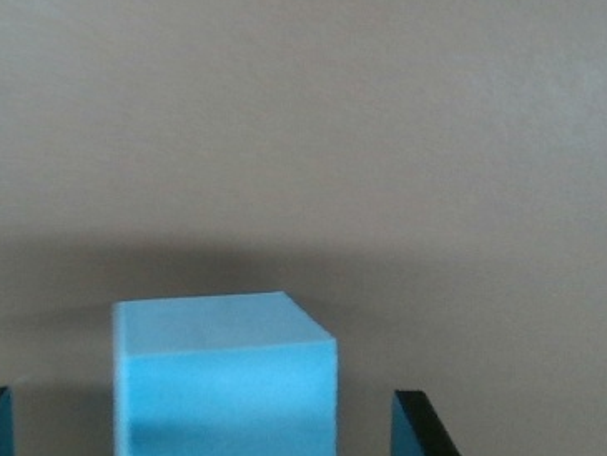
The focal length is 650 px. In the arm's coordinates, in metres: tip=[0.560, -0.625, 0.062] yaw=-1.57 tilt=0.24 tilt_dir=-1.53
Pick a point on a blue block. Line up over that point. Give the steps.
Blue block: pixel (223, 418)
Where the gripper would land: (204, 402)
Gap right in the picture ≈ 0.004 m
Gap up in the picture ≈ -0.003 m
Picture right, in the arm's axes = (cos(yaw), sin(yaw)) = (cos(-1.57), sin(-1.57)) = (0.001, -1.000)
Picture up, in the arm's axes = (-sin(yaw), cos(yaw)) = (1.000, 0.001)
Move = gap right × picture right + gap up × picture up = 0.004 × (0.001, -1.000) + (-0.003) × (1.000, 0.001) = (-0.003, -0.004) m
Target = tip + move = (0.560, -0.625) + (-0.003, -0.004) = (0.557, -0.629) m
Length of the move = √((-0.003)² + (-0.004)²) = 0.005 m
Lined up before the move (within 0.02 m)? 0.005 < 0.02, so yes
